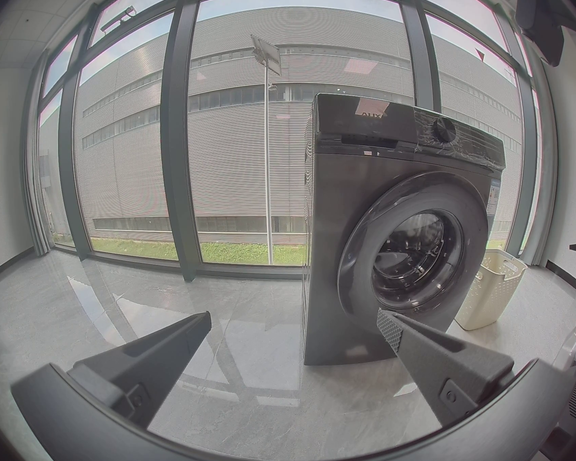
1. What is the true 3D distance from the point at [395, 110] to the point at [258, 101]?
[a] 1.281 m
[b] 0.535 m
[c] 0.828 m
c
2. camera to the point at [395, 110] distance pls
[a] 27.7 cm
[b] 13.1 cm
a
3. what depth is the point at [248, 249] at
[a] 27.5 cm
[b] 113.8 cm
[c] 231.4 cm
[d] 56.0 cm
b
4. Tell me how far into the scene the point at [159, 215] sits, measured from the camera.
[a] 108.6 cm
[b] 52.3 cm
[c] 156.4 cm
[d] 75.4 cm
a
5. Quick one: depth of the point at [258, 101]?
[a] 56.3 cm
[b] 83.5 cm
b
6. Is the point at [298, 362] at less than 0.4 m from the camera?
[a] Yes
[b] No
b
